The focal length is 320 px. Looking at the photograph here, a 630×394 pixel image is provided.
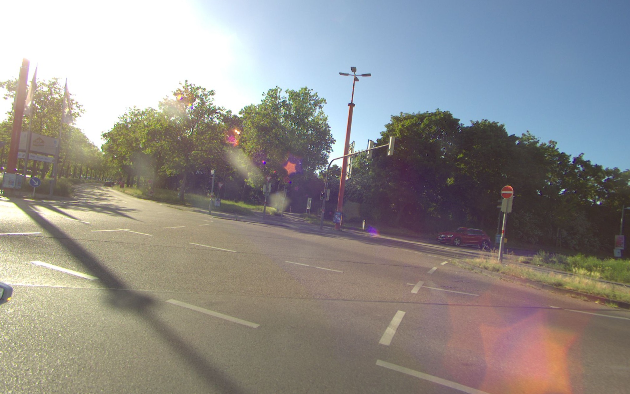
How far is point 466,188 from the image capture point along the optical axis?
112ft

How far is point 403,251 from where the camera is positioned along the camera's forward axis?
14686mm

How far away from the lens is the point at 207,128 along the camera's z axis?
3959 cm

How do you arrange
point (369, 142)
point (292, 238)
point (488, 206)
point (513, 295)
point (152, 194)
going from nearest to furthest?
1. point (513, 295)
2. point (292, 238)
3. point (369, 142)
4. point (488, 206)
5. point (152, 194)

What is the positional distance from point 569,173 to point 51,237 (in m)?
52.4

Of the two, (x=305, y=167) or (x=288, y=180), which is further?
(x=305, y=167)

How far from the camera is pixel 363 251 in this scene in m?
12.8

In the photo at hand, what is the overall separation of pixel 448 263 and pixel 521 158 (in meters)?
26.4

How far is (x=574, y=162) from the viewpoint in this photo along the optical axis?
41.4 meters

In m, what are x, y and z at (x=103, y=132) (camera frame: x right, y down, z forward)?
(-40.06, -13.26, 60.83)

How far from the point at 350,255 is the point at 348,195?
98.4 feet

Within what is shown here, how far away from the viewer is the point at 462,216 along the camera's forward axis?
115ft

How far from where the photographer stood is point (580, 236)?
135 ft

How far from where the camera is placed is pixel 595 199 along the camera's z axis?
49.8 metres

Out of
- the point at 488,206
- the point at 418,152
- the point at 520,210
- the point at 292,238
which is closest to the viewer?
the point at 292,238

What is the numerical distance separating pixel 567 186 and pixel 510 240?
11.4 m

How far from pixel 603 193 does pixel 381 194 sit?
31013 mm

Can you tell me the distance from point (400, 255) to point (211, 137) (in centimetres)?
3359

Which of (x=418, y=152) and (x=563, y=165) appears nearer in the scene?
(x=418, y=152)

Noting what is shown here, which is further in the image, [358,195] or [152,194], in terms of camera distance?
[152,194]

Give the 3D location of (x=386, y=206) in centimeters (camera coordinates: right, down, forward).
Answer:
(849, 2, 3951)

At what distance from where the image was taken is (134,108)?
62087mm

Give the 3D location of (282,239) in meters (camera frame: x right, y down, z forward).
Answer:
(-1.39, 1.32, 13.19)
